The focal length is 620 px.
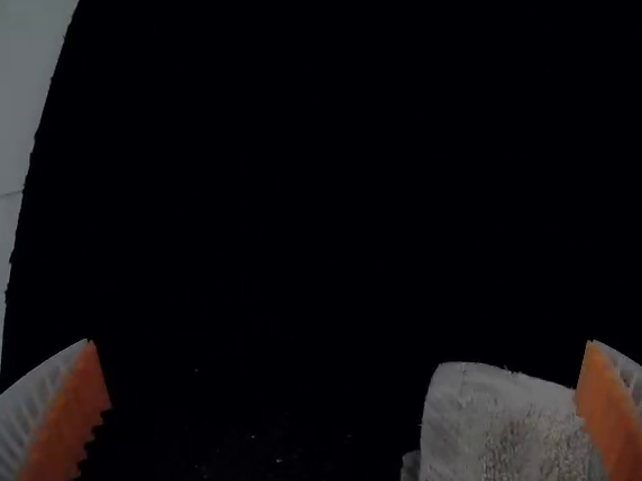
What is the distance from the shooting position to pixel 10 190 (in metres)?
0.331

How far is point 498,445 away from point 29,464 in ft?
0.424

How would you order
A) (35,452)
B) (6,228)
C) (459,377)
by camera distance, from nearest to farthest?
1. (35,452)
2. (459,377)
3. (6,228)

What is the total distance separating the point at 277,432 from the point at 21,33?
358 mm

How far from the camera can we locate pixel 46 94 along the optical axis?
1.158ft

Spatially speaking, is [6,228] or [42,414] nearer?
[42,414]

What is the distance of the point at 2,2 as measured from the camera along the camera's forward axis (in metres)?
0.423

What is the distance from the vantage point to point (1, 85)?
374mm

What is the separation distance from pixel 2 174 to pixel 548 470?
0.341m

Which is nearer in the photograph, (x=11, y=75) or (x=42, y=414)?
(x=42, y=414)

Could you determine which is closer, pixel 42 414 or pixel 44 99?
pixel 42 414

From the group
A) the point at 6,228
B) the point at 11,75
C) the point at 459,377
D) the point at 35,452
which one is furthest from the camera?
the point at 11,75

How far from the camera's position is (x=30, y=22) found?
0.392 metres

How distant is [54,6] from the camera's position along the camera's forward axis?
1.281 ft

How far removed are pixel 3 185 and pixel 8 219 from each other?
27 millimetres

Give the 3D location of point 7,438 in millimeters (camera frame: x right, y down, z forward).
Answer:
(-56, 34, 90)

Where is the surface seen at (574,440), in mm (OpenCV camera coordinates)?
(76, 60, 164)

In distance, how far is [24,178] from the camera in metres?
0.331

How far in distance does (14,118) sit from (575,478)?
0.377 metres

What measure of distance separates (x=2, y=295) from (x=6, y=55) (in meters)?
0.199

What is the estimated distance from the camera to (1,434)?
9.1 cm

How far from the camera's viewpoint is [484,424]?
16.6 cm

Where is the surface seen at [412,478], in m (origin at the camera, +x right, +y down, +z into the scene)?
(0.030, 0.079, 0.192)
